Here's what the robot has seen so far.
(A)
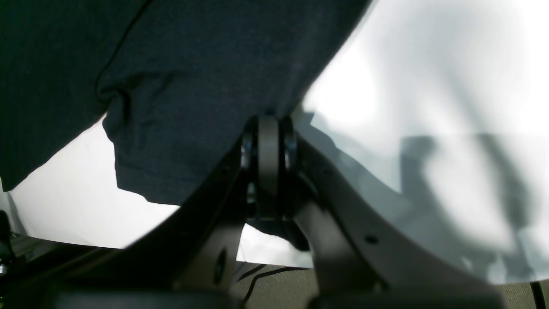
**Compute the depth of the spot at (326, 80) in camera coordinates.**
Approx. 134 mm

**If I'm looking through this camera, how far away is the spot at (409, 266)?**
Approx. 50 mm

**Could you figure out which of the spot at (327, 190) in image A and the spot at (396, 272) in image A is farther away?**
The spot at (327, 190) in image A

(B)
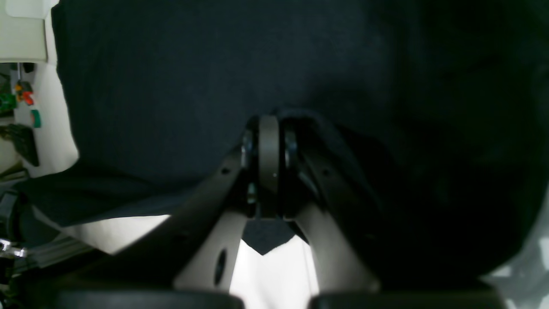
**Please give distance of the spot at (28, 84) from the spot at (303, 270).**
Approx. 926 mm

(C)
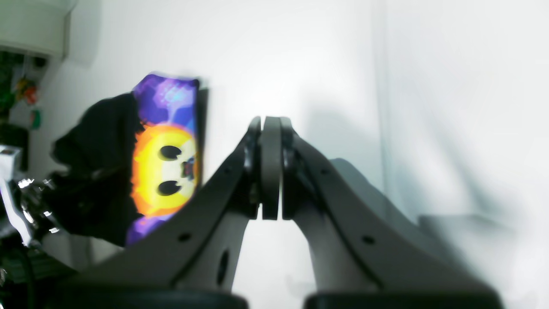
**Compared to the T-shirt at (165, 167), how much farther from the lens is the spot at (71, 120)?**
Approx. 251 mm

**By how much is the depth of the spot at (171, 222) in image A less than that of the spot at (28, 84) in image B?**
607 mm

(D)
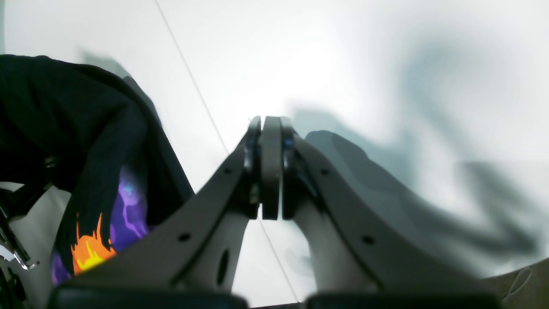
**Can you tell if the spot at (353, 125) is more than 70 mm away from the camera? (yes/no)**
Yes

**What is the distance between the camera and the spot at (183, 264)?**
Approx. 51 mm

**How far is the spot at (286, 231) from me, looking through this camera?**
Approx. 170 mm

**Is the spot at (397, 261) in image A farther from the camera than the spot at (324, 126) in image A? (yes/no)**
No

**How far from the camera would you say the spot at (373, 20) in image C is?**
Approx. 169 mm

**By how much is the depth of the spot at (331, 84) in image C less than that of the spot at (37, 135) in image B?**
527 mm

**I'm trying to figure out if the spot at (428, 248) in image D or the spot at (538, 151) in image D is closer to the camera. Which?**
The spot at (538, 151) in image D

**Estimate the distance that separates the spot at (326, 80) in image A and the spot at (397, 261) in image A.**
Approx. 106 mm

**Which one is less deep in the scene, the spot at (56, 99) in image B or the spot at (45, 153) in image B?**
The spot at (56, 99) in image B

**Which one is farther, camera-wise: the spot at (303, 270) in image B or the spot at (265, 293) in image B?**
The spot at (265, 293) in image B

